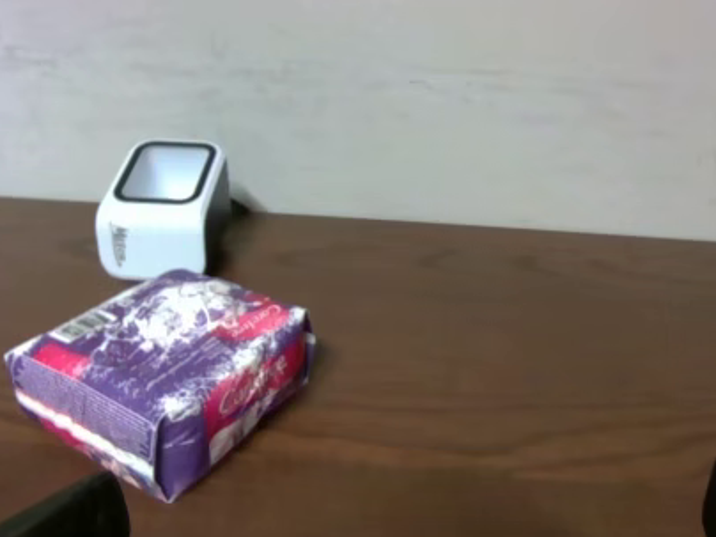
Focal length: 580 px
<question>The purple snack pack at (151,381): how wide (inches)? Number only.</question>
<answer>4.9</answer>
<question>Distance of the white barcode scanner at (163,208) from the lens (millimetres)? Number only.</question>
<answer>455</answer>
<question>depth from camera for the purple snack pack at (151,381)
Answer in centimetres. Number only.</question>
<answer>28.2</answer>
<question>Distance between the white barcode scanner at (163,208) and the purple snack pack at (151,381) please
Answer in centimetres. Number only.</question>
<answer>21.8</answer>
